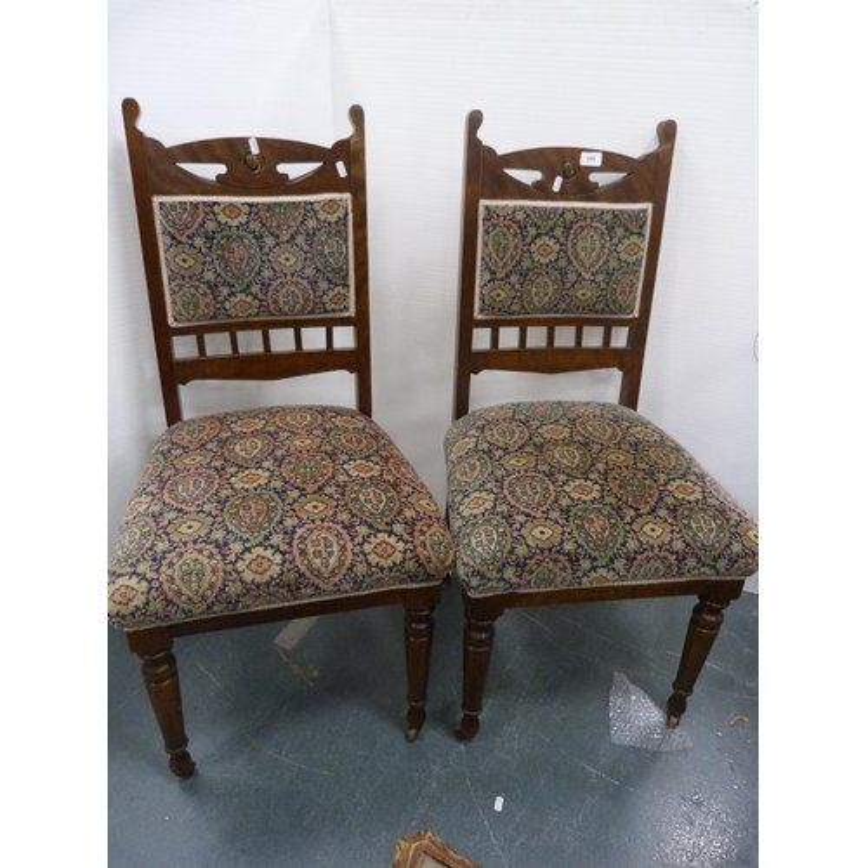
What length does the wooden chair rail at (266, 365) have?
Options: 0.31m | 0.18m | 0.55m
0.31m
distance from camera to the upholstered back panel at (256, 257)?
Options: 0.64m | 1.39m | 3.01m
1.39m
Need to know the nearer one: the chair back at (252, 256) or the upholstered seat cushion at (273, 518).
Options: the chair back | the upholstered seat cushion
the upholstered seat cushion
Please work out how wide the chair back at (252, 256) is.
Options: 1.41m | 0.37m | 0.72m | 2.73m
0.37m
